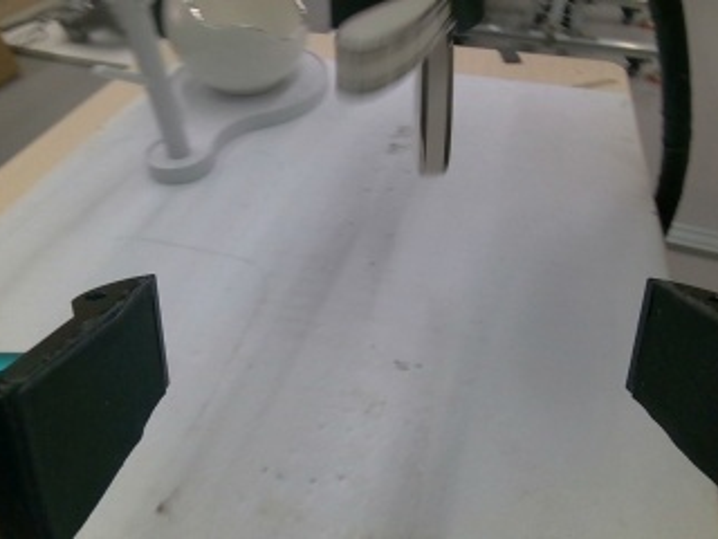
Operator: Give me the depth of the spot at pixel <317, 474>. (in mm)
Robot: 248 millimeters.
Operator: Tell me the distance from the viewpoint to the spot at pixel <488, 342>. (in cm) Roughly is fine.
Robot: 30 centimeters.
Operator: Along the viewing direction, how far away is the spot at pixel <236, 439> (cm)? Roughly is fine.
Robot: 26 centimeters.
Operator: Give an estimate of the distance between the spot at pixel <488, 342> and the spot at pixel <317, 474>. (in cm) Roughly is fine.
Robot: 13 centimeters.
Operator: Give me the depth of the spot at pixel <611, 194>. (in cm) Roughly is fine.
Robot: 40 centimeters.
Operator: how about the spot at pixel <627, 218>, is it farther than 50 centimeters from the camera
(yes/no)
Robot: No.
